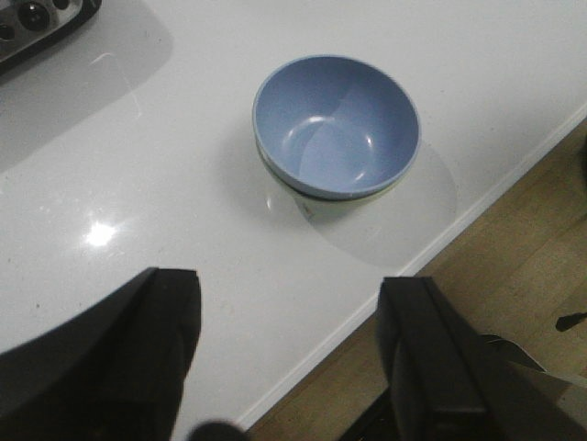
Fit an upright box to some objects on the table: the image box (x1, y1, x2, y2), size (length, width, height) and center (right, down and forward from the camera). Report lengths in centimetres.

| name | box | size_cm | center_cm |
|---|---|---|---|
| blue bowl | [253, 56, 420, 200] | [13.5, 12.7, 8.1] | [3.3, -6.8, 38.1] |

